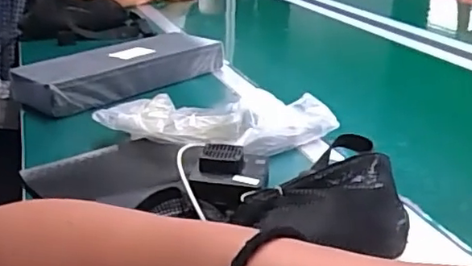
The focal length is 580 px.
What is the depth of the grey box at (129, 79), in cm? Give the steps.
Edge pixels: (12, 98), (222, 49)
True span ≈ 38.0 cm
Apparent span = √((222 − 12)² + (98 − 49)²) = 216 px
Distance = focal length × true span ÷ apparent span = 580 × 38.0 ÷ 216 = 102.0 cm
